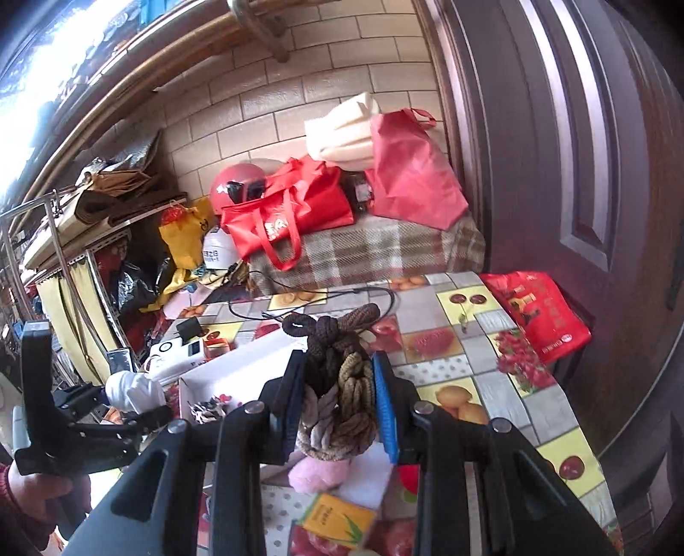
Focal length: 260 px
What's the camera's distance to pixel x=231, y=199? 32.4 inches.
From the viewpoint of this shot, is pixel x=441, y=391 under 30 inches away? Yes.
Based on this photo, what's the distance between pixel x=231, y=199 and pixel x=166, y=382? 24.8 inches.
